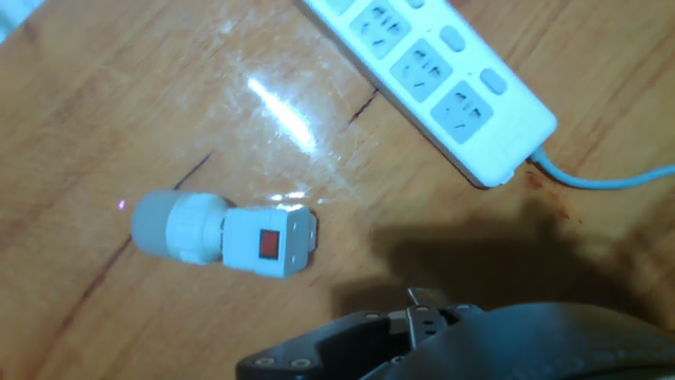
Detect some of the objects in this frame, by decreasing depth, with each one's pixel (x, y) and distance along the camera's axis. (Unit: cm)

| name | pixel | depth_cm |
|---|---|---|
| white power strip | [424, 56] | 34.0 |
| white plug socket adapter | [197, 228] | 31.5 |

